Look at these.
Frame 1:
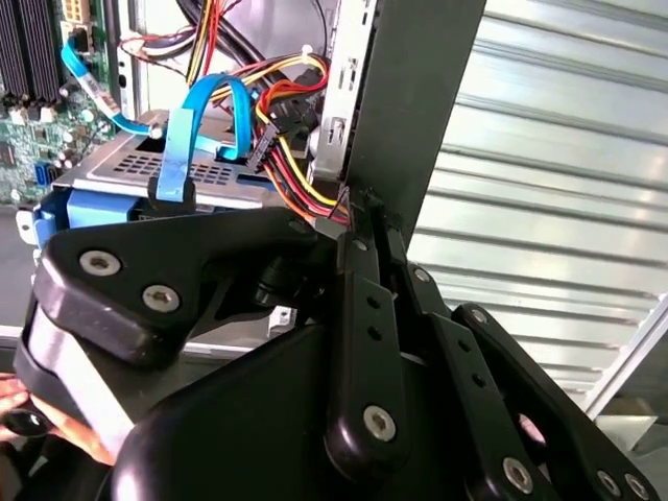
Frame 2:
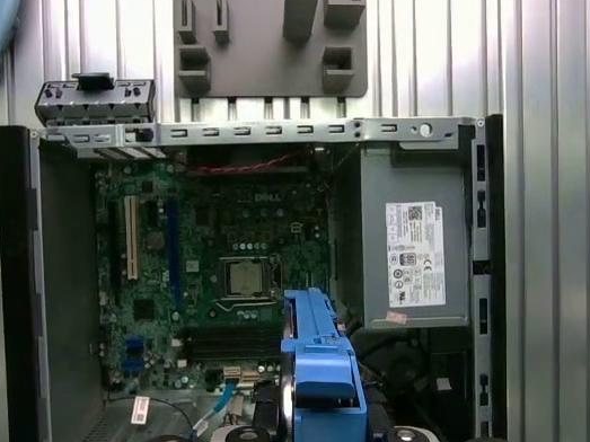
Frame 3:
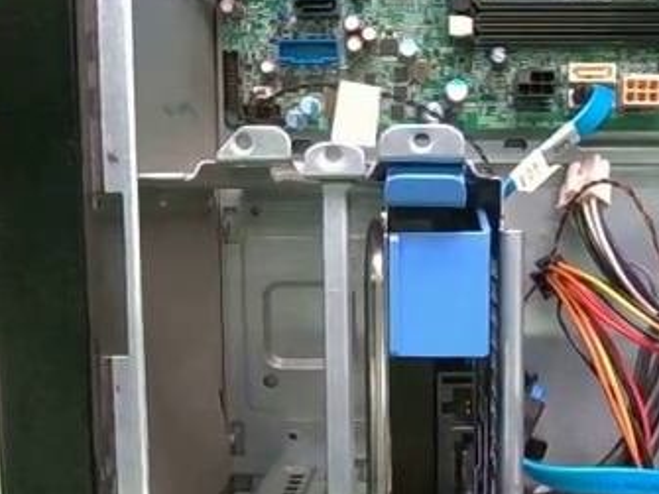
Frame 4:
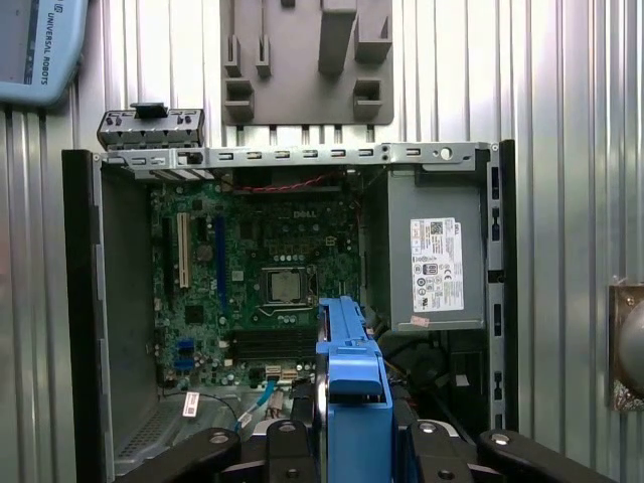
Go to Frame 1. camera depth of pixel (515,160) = 358 millimeters.
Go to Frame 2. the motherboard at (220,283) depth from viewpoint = 467 millimeters.
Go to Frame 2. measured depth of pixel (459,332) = 349 millimeters.
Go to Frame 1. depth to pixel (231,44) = 241 millimeters.
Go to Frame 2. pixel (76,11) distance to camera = 481 millimeters.
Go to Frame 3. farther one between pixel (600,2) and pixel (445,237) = Pixel (600,2).
